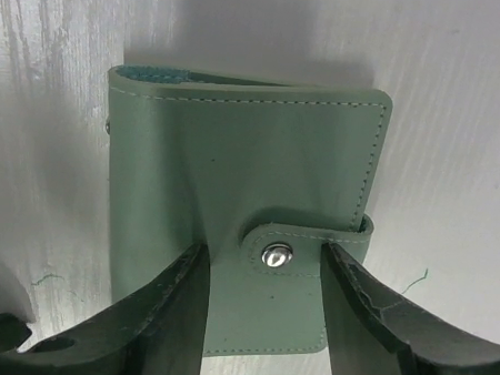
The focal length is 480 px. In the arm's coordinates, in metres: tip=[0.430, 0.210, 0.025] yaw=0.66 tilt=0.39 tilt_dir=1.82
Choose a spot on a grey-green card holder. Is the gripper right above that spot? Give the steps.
Grey-green card holder: at (245, 163)
Spot straight below the gripper: (263, 250)
Error right in the image ~ -0.005 m
Error up in the image ~ 0.030 m
Image right, in the arm's axes = (cos(yaw), sin(yaw)) = (cos(0.66), sin(0.66)) = (0.790, 0.613)
Image up, in the arm's axes = (-sin(yaw), cos(yaw)) = (-0.613, 0.790)
Move = error right * image right + error up * image up = -0.005 * (0.790, 0.613) + 0.030 * (-0.613, 0.790) = (-0.022, 0.021) m
Goal = tip + move = (0.430, 0.210) + (-0.022, 0.021) = (0.408, 0.231) m
Distance to move = sqrt((-0.022)**2 + 0.021**2) = 0.030 m
Lined up (within 0.02 m)? 0.030 >= 0.02, so no
